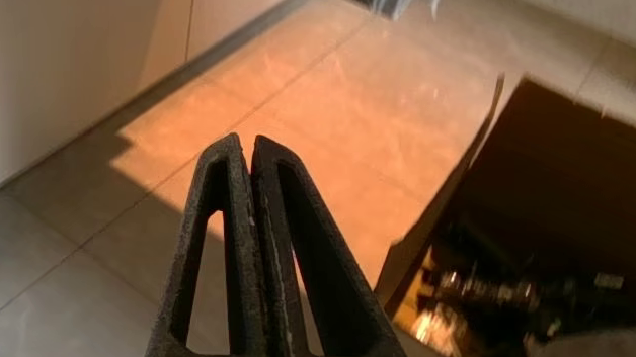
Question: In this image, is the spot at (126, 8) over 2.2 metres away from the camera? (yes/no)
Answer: no

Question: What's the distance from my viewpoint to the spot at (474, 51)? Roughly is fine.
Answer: 2.0 metres

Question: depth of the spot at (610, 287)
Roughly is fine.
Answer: 1.2 metres

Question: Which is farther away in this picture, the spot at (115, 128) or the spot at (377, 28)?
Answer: the spot at (377, 28)

